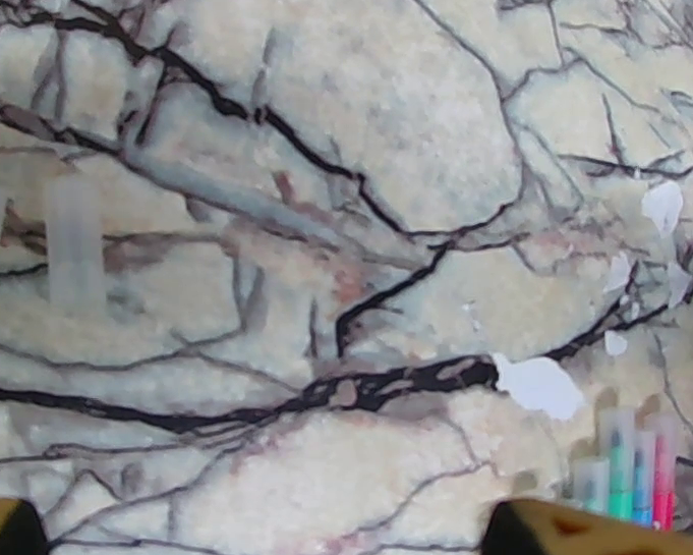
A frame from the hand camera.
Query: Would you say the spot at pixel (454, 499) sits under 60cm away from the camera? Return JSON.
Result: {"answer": true}
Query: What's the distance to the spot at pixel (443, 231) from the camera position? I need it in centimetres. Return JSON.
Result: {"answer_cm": 23.4}
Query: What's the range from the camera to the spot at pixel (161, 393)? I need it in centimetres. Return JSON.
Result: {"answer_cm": 18.7}
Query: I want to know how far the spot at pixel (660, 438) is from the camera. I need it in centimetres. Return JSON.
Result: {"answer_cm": 27.8}
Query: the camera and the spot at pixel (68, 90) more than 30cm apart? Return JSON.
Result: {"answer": false}
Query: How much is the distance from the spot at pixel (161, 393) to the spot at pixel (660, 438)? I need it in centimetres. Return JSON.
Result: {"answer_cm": 22.1}
